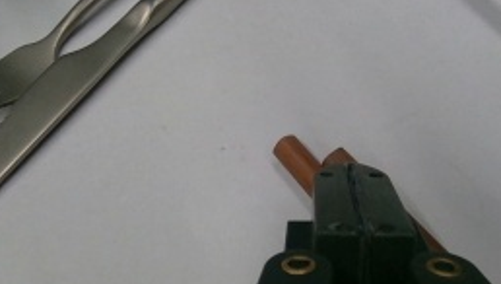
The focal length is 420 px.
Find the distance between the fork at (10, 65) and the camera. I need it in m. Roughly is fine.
The fork at (10, 65) sits 0.17 m from the camera.
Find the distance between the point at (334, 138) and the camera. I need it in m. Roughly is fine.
The point at (334, 138) sits 0.13 m from the camera.
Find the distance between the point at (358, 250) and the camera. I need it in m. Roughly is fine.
The point at (358, 250) sits 0.07 m from the camera.
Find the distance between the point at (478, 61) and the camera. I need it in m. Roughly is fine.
The point at (478, 61) sits 0.13 m from the camera.
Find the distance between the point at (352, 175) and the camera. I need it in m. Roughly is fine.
The point at (352, 175) sits 0.09 m from the camera.
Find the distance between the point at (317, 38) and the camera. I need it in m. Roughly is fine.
The point at (317, 38) sits 0.15 m from the camera.
